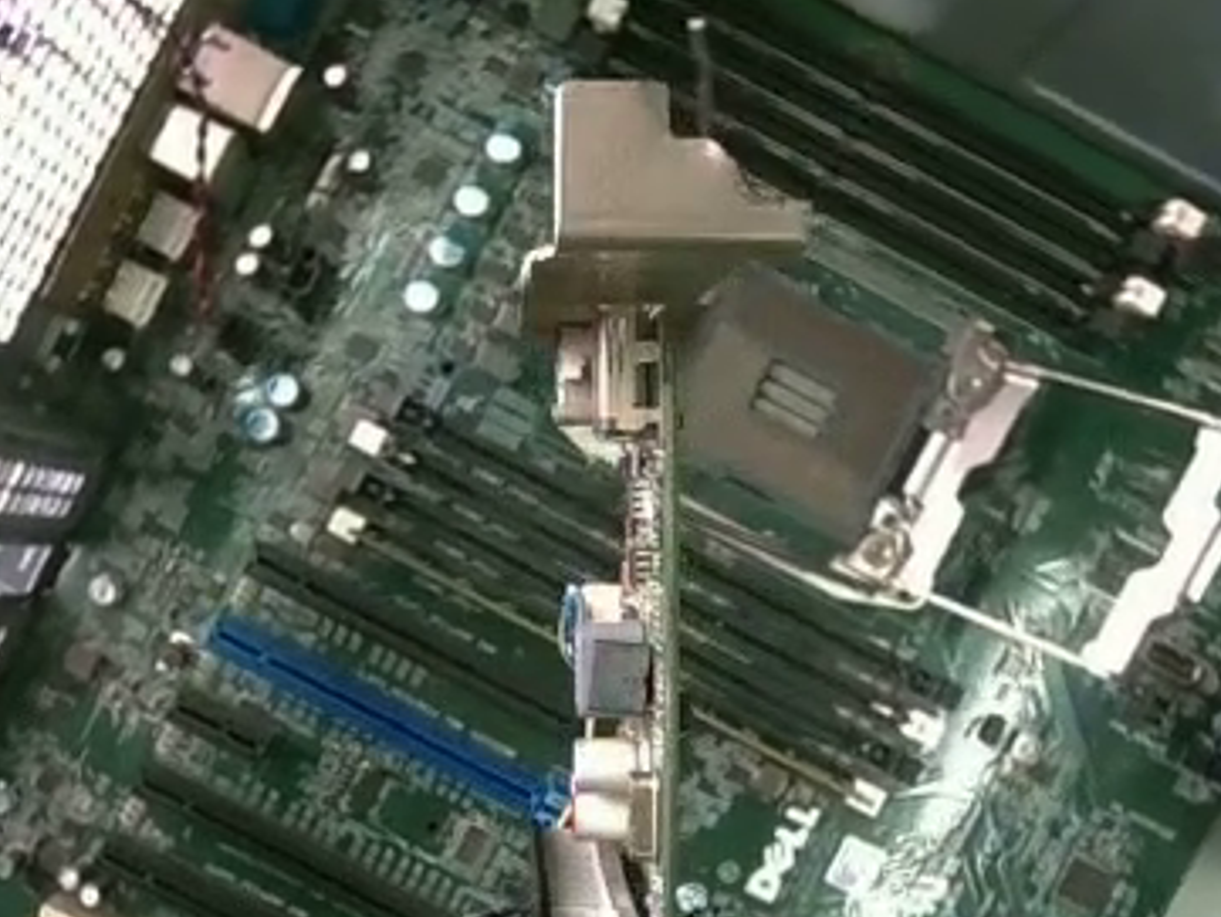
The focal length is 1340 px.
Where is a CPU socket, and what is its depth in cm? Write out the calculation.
Position in the image: (840, 428)
Endpoints: (749, 481), (842, 316)
Apparent span = sqrt((842 - 749)^2 + (481 - 316)^2) = 189 px
Actual span: about 4.7 cm
Depth = focal length * actual span / apparent span = 1340 * 4.7 / 189 = 33.3 cm
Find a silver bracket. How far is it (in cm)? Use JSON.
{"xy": [647, 208], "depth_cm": 12.5}
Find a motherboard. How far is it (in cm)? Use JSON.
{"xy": [1073, 867], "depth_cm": 33.1}
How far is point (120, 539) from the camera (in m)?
0.33
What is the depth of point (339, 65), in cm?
32.7
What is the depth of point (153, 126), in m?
0.30
